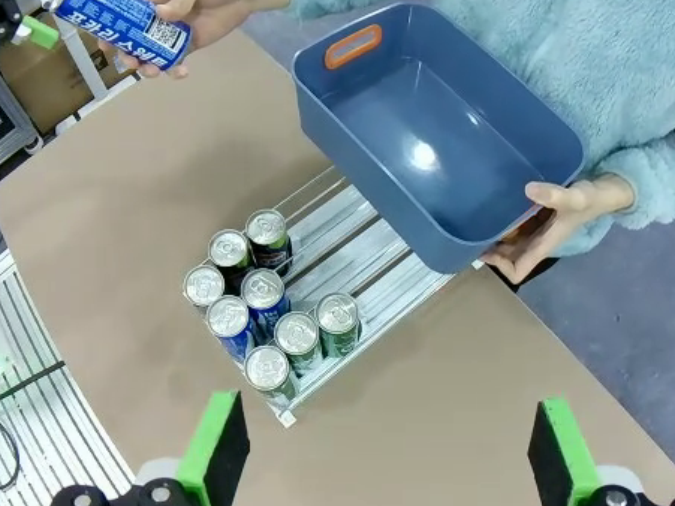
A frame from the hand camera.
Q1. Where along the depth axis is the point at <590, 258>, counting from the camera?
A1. 1.78 meters

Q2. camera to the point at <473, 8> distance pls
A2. 0.61 meters

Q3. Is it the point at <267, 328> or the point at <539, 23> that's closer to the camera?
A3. the point at <539, 23>

